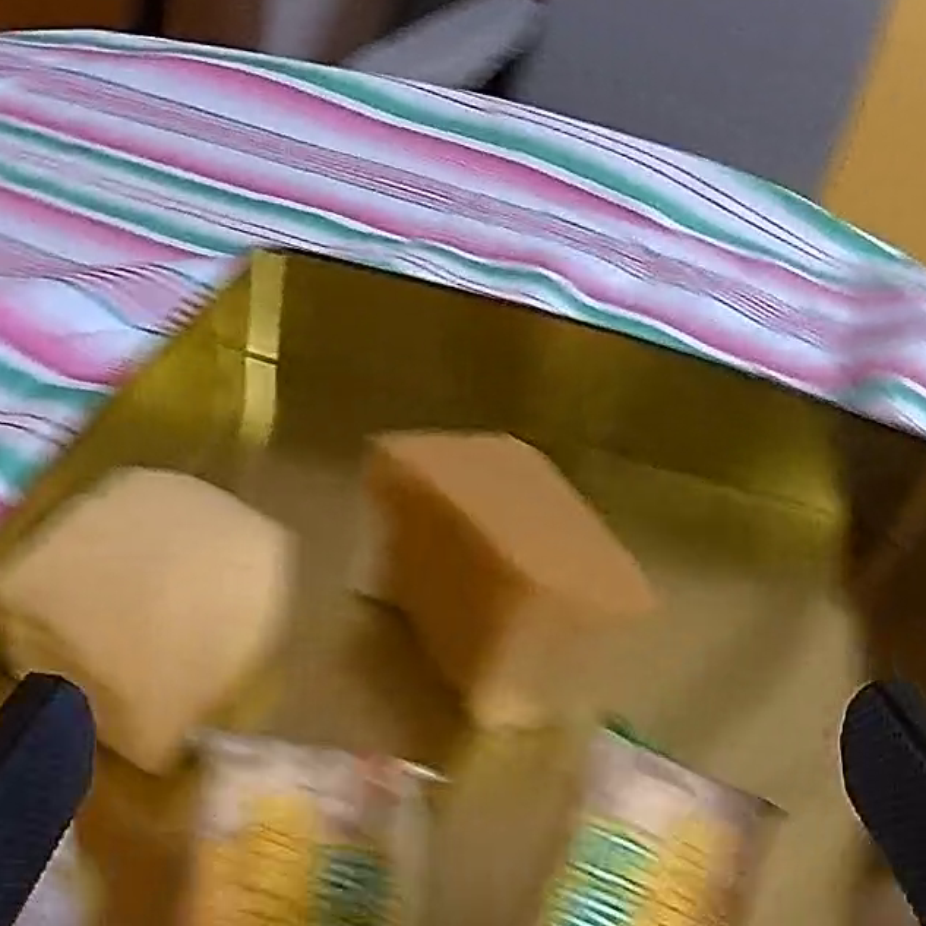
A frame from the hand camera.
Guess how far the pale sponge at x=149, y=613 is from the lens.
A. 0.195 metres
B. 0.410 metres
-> A.
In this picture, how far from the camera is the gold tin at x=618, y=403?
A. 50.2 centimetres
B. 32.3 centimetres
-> B.
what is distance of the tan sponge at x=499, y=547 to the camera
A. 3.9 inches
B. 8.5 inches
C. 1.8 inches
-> B.
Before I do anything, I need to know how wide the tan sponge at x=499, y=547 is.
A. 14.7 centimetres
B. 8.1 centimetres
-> B.
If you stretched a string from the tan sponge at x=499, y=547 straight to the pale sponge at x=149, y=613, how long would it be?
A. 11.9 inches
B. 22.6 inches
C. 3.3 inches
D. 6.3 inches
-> C.
